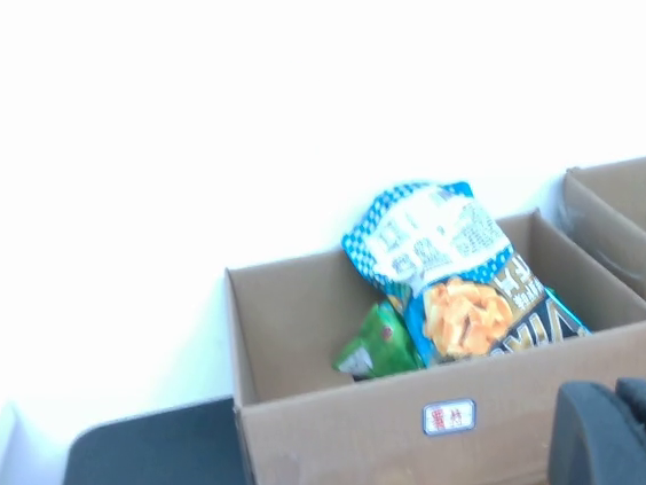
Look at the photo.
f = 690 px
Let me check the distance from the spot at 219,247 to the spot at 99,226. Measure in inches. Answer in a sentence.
The spot at 219,247 and the spot at 99,226 sit about 4.2 in from each other.
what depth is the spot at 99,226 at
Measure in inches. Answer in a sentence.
The spot at 99,226 lies at roughly 24.2 in from the camera.
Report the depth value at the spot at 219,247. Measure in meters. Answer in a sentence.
Along the camera's viewing axis, the spot at 219,247 is 0.648 m out.
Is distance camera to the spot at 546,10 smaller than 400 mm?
no
